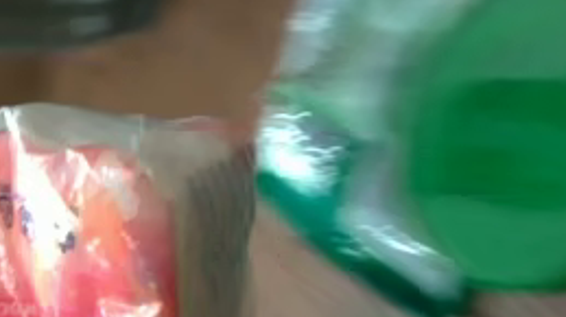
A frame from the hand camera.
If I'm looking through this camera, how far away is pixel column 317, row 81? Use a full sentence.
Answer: Pixel column 317, row 81 lies at roughly 11.0 in from the camera.
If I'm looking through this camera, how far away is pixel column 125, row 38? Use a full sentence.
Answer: Pixel column 125, row 38 lies at roughly 22.7 in from the camera.
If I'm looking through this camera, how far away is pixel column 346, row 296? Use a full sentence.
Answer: Pixel column 346, row 296 lies at roughly 12.9 in from the camera.
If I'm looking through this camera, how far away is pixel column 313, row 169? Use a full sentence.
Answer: Pixel column 313, row 169 lies at roughly 12.8 in from the camera.
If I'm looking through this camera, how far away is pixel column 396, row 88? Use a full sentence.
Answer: Pixel column 396, row 88 lies at roughly 10.2 in from the camera.
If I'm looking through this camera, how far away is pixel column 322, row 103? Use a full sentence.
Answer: Pixel column 322, row 103 lies at roughly 11.2 in from the camera.
